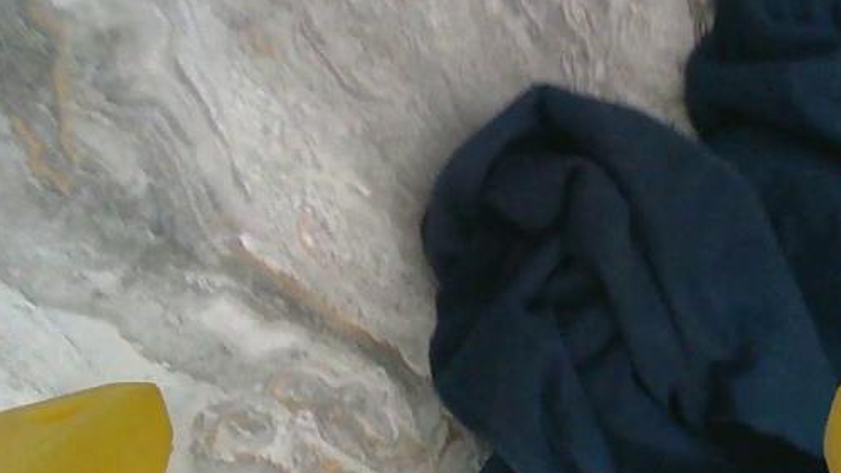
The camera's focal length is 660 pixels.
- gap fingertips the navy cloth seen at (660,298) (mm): 170
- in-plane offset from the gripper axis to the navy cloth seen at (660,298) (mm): 62 right, 79 down
